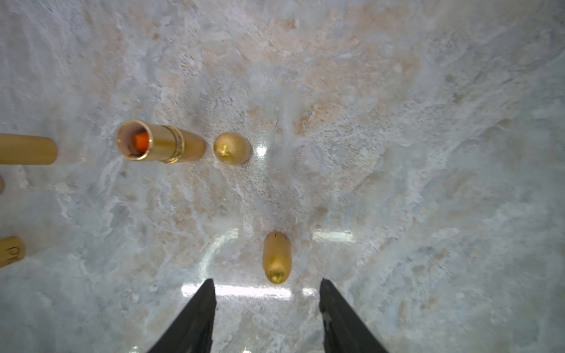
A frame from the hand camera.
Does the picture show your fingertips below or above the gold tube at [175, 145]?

Below.

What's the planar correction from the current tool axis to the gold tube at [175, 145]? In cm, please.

Left by 5 cm and up by 6 cm.

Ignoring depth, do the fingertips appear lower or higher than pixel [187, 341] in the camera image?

Higher.

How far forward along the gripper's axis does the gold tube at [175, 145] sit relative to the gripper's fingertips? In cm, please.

3 cm.

